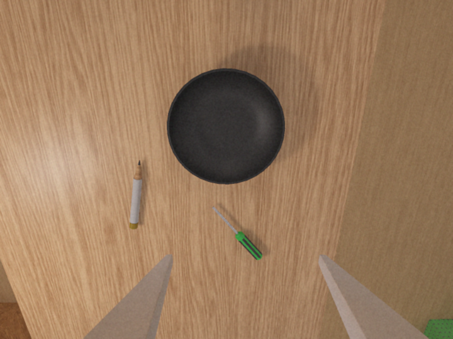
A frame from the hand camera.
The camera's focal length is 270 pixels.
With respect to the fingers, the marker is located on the left.
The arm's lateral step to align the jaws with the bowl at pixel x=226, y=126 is 0.3 inches left.
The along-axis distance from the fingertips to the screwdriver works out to 10.5 inches.
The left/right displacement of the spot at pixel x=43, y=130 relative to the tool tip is 10.7 inches left.
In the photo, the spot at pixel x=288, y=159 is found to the right of the gripper.
